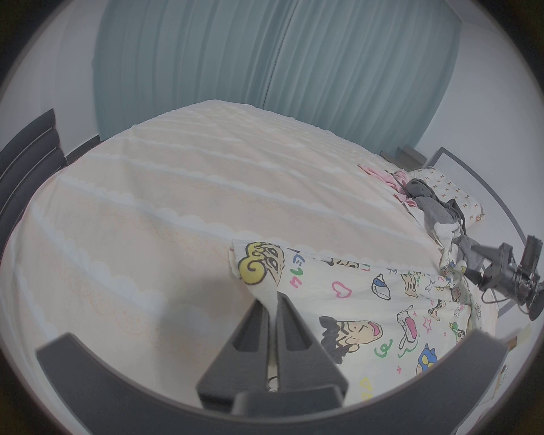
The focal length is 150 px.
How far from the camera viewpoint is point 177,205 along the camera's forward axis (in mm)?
137

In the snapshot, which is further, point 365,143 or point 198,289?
point 365,143

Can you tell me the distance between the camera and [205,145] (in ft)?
0.799

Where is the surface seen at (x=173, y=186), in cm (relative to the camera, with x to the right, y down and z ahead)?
(-11.6, -3.7, 15.4)

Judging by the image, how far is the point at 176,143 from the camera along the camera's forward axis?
0.230 m

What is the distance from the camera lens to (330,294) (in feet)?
0.367

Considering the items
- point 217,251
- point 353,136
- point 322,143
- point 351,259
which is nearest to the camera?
point 217,251

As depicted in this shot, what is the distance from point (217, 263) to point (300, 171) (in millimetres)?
218

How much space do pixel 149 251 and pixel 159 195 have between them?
0.232 feet

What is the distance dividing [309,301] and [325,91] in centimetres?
132.6

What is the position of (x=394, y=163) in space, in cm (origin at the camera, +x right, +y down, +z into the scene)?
(125.1, -54.8, 116.4)

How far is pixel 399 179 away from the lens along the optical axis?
1.480ft

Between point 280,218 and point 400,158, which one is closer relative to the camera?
point 280,218

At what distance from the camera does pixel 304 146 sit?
34.8 cm

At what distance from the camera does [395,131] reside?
1078mm

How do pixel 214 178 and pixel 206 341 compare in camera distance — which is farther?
pixel 214 178

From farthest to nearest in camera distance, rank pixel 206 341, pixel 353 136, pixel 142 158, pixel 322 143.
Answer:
1. pixel 353 136
2. pixel 322 143
3. pixel 142 158
4. pixel 206 341

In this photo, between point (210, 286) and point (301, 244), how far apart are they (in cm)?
9.3

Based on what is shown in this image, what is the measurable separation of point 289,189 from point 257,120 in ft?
1.378

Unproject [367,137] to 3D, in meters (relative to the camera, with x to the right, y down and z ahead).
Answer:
(0.909, -0.757, 1.129)

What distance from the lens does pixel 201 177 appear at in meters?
0.178

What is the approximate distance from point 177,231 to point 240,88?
119.4 cm

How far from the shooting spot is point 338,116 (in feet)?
3.285
